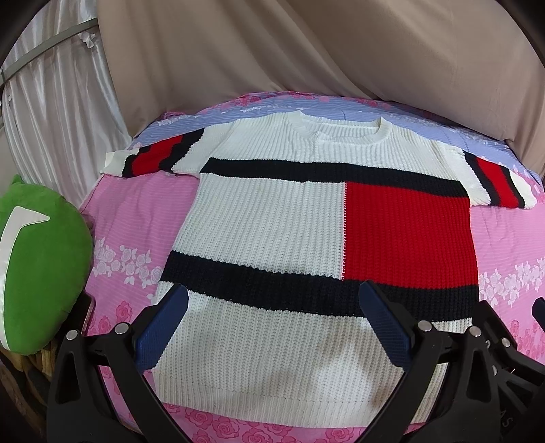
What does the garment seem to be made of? Ribbed knit fabric
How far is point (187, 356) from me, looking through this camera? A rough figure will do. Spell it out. eighteen centimetres
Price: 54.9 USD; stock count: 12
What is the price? The price is 54.9 USD.
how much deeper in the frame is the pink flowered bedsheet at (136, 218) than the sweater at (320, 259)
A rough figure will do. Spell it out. eight centimetres
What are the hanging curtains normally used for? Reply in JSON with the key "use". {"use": "covering a window or screening off a space"}
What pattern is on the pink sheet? The pink sheet has a floral pattern.
